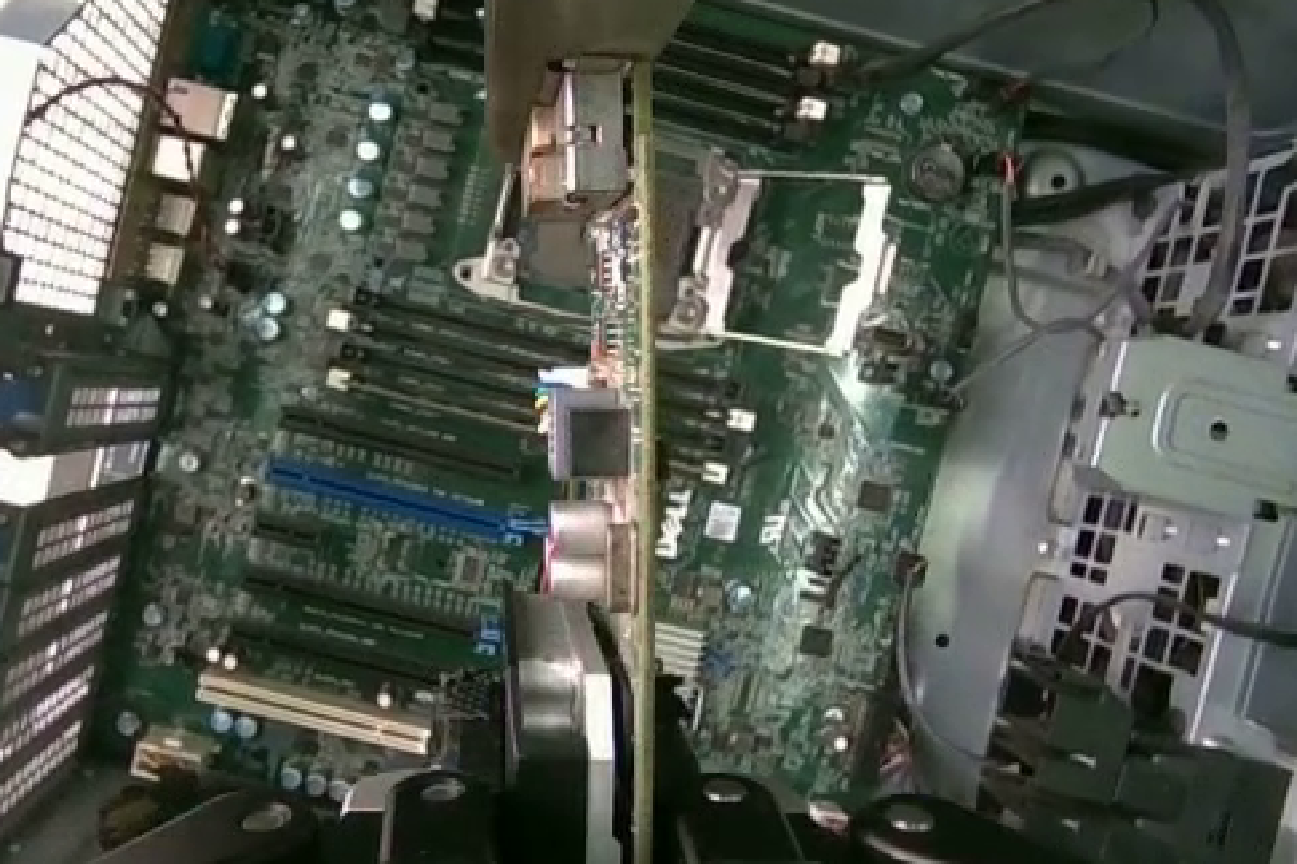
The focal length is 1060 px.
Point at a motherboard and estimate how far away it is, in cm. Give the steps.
Pixel: (378, 306)
Opposite edges: (169, 332), (931, 480)
Size in pixels = sqrt((931 - 169)^2 + (480 - 332)^2) = 776 px
Actual size ≈ 29.0 cm
Depth = focal length * actual size / size in pixels = 1060 * 29.0 / 776 = 39.6 cm
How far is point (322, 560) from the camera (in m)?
0.391
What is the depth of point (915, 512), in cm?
39.6
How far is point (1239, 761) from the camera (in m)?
0.319
